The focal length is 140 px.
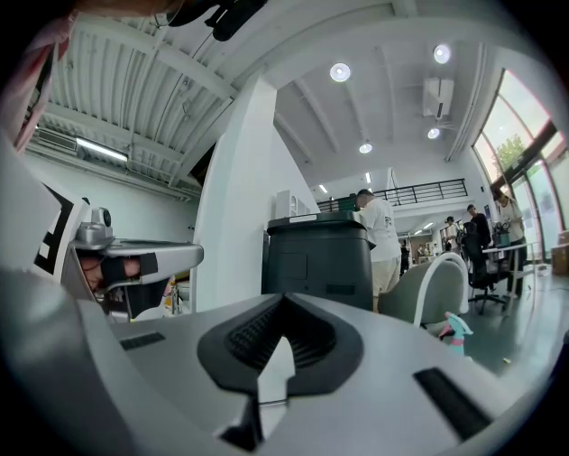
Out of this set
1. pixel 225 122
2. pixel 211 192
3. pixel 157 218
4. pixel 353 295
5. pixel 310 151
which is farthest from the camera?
pixel 310 151

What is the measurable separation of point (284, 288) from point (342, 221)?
393mm

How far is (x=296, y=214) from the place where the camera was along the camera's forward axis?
2.106 metres

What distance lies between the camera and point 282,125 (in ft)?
12.771

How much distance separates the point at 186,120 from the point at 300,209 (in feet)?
7.255

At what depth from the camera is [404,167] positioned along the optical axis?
3.779m

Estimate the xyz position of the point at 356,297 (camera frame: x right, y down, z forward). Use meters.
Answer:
(0.277, 0.267, 0.454)

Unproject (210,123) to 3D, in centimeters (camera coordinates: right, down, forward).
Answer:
(-86.2, -122.2, 122.8)

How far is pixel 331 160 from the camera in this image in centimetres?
530.8

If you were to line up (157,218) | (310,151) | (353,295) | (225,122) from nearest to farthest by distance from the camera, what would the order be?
(353,295) → (225,122) → (157,218) → (310,151)

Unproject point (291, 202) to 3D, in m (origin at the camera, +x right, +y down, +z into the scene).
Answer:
(0.109, -0.381, 2.021)

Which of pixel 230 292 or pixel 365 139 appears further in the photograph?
pixel 365 139

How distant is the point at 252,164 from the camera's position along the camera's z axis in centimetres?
62.7

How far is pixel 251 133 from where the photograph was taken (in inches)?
24.80

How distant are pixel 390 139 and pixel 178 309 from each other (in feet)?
21.821

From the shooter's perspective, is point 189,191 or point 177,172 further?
point 189,191

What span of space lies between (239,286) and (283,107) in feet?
16.351

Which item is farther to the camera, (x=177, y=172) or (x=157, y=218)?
(x=157, y=218)

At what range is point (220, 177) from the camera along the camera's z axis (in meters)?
0.561

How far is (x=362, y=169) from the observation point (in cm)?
470.7

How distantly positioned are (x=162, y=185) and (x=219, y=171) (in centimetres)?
320.0

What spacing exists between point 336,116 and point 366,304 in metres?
5.144

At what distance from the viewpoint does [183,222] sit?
3.047 m
